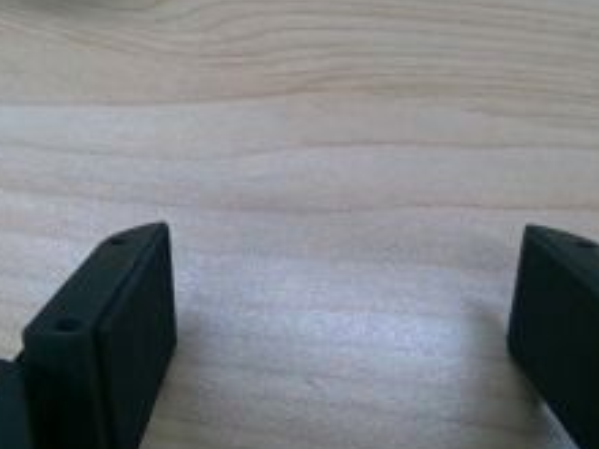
Q: Tell me how far into the scene the spot at <445, 88> sits, measured from the camera.
A: 0.139 m or so.
Q: Is the camera more than 0.2 m away from the spot at <115, 300>? Yes or no?
A: no
Q: What's the z-distance of the spot at <390, 63> from the camera?
A: That's 0.143 m.
Q: Which is farther away in this picture, the spot at <129, 287> or the spot at <224, 414>?
A: That's the spot at <224, 414>.
Q: Tell me whether the spot at <507, 107> is closer to the camera than the spot at <243, 314>. Yes or no?
A: no
